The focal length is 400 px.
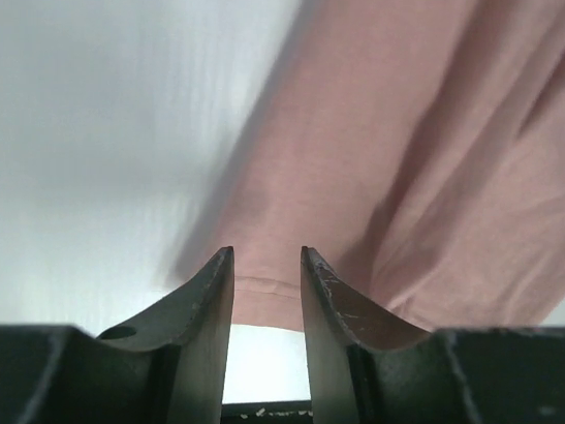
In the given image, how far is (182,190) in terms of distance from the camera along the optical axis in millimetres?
170

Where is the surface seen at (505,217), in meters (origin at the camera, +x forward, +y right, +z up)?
(0.217, 0.119, -0.003)

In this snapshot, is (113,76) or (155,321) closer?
(155,321)

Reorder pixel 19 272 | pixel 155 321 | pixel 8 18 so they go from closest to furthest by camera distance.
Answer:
pixel 155 321 < pixel 8 18 < pixel 19 272

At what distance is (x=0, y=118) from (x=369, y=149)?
14.8 centimetres

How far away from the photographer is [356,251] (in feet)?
0.662

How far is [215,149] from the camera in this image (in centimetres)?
16.7

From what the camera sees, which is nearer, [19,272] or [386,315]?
[386,315]

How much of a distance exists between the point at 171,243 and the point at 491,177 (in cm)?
15.1

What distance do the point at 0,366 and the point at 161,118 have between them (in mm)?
137

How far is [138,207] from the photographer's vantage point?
0.554 feet

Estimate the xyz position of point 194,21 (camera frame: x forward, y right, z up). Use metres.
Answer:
(0.147, -0.033, 0.071)

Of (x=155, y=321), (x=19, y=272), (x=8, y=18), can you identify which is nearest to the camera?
(x=155, y=321)

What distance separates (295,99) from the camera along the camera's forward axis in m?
0.166

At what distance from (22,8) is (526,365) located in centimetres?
16.8

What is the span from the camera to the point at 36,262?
16.7 centimetres

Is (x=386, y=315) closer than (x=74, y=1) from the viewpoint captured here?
Yes

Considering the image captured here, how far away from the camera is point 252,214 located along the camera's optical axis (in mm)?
181

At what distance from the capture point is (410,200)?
0.625 ft

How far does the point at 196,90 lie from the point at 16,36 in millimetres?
64

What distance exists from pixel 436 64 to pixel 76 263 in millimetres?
178

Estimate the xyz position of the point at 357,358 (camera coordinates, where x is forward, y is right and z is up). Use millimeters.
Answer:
(64, 12, -23)

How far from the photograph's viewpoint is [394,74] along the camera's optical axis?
17.1 centimetres
